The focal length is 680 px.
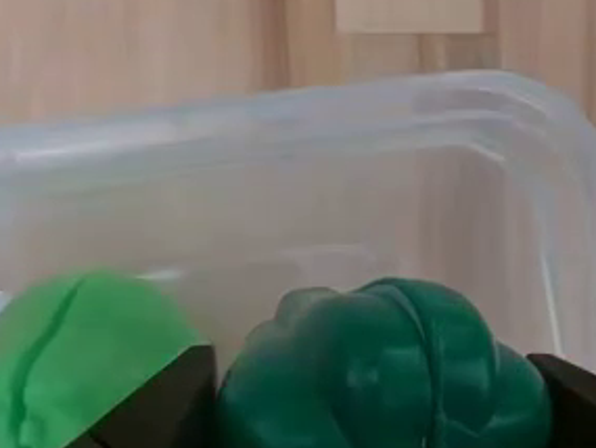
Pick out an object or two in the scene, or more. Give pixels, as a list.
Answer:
- clear tub (561, 199)

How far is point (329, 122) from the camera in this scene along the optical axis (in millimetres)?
184

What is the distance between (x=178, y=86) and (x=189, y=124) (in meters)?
0.011

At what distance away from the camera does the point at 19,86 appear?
0.180 m

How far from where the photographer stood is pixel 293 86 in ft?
0.610

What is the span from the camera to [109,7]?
184 mm

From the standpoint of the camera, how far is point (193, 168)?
7.11 inches

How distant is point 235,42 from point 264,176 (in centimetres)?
3.7

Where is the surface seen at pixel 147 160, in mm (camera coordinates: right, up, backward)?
(-39, 16, -179)

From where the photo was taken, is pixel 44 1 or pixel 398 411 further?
pixel 44 1

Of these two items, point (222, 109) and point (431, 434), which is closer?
point (431, 434)

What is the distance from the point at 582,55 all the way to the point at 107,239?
0.141 meters

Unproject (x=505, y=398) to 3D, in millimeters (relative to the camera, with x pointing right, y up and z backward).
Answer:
(25, -21, -82)

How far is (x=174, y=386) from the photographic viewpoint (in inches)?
3.47

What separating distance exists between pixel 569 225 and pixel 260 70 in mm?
95

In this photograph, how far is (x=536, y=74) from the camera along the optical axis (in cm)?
19.3

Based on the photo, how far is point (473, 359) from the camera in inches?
3.19
